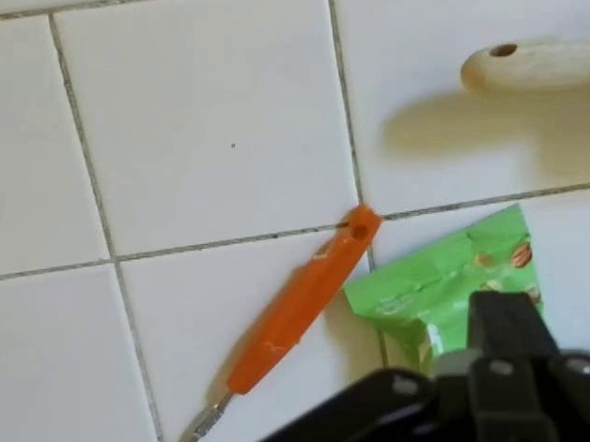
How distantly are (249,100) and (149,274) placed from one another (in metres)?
0.09

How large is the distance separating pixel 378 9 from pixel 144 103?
104mm

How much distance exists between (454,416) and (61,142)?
0.764 feet

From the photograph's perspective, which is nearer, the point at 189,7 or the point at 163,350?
the point at 189,7

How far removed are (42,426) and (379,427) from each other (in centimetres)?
27.1

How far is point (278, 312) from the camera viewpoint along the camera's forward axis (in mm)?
305

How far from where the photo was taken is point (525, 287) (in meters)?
0.29

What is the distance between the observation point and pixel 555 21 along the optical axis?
279mm

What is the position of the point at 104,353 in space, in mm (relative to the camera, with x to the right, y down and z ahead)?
(-86, 61, 325)

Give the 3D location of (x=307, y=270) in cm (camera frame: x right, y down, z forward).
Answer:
(0.6, 2.2, 30.1)

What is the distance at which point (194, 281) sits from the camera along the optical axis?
0.32m

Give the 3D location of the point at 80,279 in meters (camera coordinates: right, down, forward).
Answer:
(-0.094, 0.026, 0.317)

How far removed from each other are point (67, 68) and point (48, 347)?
0.12m

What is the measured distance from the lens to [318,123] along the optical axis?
295 mm

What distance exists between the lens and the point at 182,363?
324mm

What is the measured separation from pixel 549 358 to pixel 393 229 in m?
0.18

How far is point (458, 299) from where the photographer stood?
283mm

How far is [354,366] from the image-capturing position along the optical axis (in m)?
0.32

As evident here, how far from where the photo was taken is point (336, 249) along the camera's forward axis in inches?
11.67
